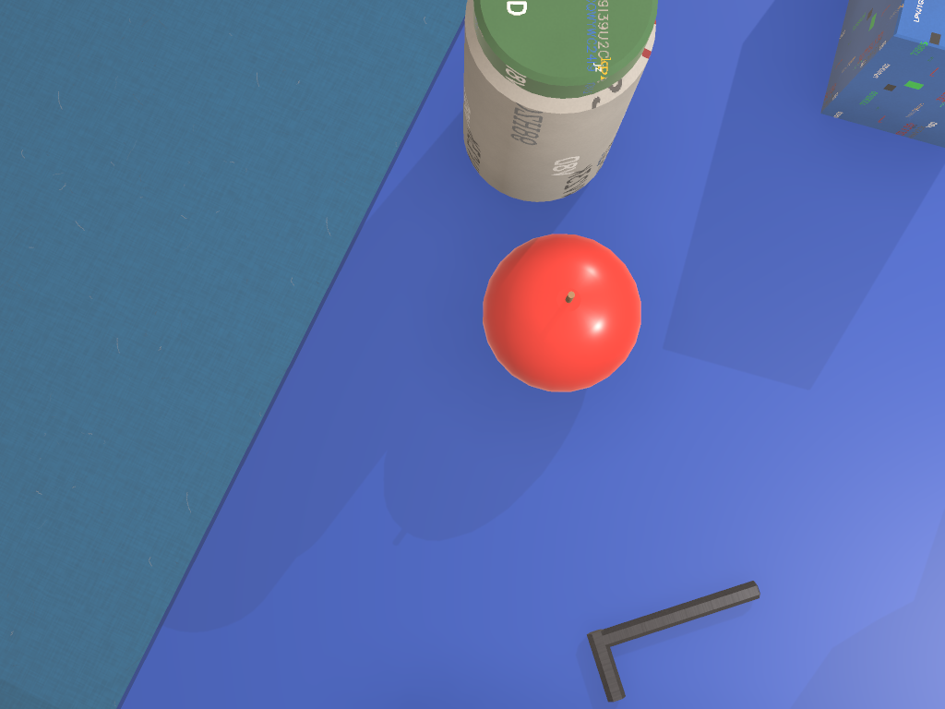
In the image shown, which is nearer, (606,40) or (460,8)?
(606,40)

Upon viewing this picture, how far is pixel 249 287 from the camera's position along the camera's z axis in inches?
50.37

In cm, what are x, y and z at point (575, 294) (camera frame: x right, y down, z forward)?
(3.9, -2.3, 41.6)

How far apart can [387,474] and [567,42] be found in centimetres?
20.0

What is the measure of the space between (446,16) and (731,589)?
3.328 feet

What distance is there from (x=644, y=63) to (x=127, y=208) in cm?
103.2

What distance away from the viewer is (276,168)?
1.30 m

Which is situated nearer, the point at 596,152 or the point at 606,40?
the point at 606,40

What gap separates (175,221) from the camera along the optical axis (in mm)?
1289

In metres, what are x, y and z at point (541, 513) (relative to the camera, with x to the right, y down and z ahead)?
(0.029, 0.067, 0.464)

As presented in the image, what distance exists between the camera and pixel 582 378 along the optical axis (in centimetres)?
42.9

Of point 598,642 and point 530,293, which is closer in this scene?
point 530,293

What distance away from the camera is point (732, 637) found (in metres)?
0.46

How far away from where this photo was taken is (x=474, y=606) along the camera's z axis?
1.503 feet

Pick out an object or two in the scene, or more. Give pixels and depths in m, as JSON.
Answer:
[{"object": "hex key", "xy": [658, 624], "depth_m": 0.452}]

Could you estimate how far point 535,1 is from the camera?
351mm

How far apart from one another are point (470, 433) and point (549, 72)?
173 millimetres

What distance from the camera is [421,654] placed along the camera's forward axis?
1.494ft
